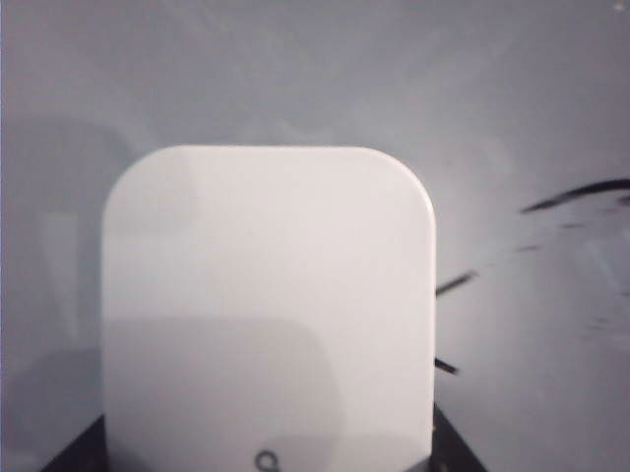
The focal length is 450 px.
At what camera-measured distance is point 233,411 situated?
86 mm

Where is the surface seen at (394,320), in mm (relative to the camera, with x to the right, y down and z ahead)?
(14, 17, 87)

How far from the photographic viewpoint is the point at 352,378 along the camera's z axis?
0.09 m

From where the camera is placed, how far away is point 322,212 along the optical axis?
0.283 ft

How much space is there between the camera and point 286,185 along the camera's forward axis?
87 millimetres

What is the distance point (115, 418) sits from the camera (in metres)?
0.09

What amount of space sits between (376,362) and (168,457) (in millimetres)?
44

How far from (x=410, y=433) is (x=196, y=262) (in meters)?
0.05

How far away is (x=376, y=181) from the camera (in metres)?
0.09

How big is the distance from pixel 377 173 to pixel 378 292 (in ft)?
0.08

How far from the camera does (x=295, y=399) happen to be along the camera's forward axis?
0.09 m

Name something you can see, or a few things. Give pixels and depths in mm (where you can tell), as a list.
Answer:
- writing [576,192]
- eraser [267,306]: 86 mm

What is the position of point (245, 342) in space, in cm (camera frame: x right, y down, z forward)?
(-1.4, 2.1, 8.6)

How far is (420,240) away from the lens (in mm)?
86
